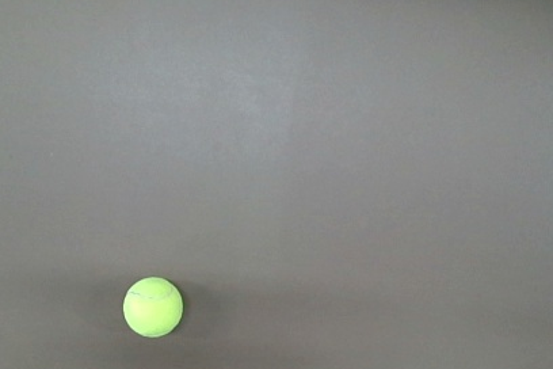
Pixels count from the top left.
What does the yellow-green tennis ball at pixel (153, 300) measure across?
6.2 cm.

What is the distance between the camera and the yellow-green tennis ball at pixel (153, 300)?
55.6 cm.

